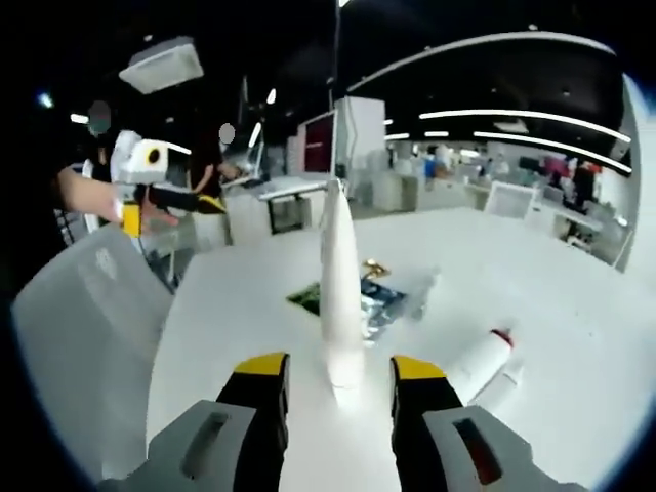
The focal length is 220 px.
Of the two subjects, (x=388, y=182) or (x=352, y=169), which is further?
(x=352, y=169)

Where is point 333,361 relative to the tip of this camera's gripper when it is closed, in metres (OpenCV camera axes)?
(-0.017, 0.019, 0.014)

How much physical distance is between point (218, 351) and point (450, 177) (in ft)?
9.83

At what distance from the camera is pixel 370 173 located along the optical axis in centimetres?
408.6

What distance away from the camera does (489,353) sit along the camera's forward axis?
0.521 feet

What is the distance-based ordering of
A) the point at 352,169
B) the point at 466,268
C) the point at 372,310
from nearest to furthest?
the point at 372,310 → the point at 466,268 → the point at 352,169

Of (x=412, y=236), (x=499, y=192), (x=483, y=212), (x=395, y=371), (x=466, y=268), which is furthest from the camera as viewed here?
(x=499, y=192)

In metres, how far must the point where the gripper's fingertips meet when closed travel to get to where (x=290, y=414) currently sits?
0.11

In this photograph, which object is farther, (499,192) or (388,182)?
(388,182)

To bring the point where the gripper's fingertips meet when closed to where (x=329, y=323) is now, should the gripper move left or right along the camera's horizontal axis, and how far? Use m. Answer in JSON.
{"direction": "left", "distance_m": 0.018}

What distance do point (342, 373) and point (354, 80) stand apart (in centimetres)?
467.2

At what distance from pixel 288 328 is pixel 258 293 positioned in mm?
106

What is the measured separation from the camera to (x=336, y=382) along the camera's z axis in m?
0.15

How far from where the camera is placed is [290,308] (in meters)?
0.31

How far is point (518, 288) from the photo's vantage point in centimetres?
30.5

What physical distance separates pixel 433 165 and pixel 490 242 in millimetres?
2603

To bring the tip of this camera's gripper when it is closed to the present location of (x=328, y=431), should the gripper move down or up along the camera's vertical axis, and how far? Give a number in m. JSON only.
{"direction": "down", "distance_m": 0.094}

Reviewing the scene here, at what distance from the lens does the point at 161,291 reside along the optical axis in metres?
0.31

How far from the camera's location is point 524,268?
0.37 metres

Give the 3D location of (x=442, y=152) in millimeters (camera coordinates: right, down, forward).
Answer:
(1556, -1617, 2807)

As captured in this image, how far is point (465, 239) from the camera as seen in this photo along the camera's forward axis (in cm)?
54.0

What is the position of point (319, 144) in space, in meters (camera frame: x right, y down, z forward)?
(-0.079, -0.406, 0.701)

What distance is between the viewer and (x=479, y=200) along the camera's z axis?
2230 mm

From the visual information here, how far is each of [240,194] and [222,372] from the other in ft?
5.70

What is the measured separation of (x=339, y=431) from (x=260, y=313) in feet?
0.67

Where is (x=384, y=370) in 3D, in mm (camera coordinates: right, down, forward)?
(46, 119, 202)

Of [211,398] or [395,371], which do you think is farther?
[211,398]
